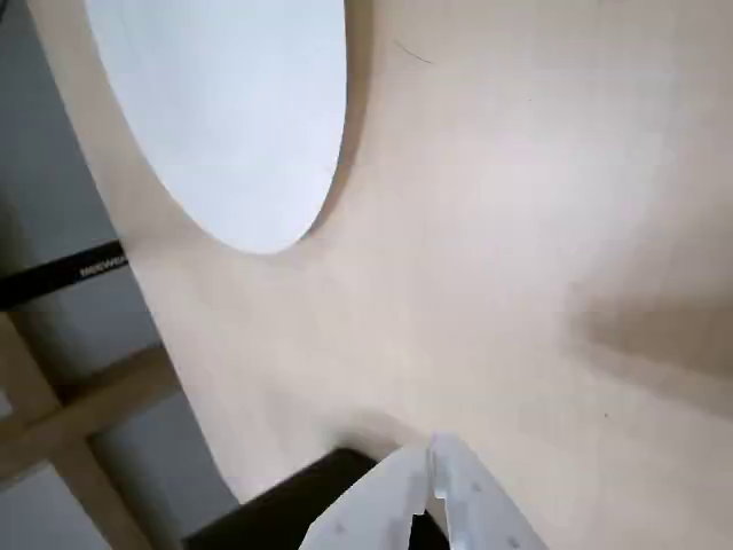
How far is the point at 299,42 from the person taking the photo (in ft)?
0.37

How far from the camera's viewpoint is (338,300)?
158 mm

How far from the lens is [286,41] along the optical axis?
0.380ft

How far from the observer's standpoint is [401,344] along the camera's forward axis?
143 millimetres

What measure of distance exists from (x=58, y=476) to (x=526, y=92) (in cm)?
92.8

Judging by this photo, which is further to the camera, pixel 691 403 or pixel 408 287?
pixel 408 287

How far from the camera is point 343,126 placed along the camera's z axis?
0.11m

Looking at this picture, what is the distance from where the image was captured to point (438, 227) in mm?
111

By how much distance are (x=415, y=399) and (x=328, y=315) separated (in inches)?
1.92

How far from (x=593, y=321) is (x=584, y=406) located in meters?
0.03

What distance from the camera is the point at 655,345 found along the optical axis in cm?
8.6

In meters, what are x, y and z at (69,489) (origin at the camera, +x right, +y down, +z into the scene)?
(-0.504, 0.359, 0.756)

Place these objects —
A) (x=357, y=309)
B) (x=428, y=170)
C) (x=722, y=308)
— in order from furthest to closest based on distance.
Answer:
(x=357, y=309), (x=428, y=170), (x=722, y=308)

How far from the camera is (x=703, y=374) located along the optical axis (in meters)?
0.08

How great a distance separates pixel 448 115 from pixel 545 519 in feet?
0.42

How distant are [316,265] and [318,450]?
0.13 metres

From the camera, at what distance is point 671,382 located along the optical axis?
8.7 cm

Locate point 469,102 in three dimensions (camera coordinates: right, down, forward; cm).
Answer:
(3.1, -4.5, 9.1)

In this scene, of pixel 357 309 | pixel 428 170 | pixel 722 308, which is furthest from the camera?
pixel 357 309

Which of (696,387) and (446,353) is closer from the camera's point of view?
(696,387)

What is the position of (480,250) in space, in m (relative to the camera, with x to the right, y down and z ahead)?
(0.039, -0.013, 0.105)

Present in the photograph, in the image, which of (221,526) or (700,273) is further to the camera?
(221,526)
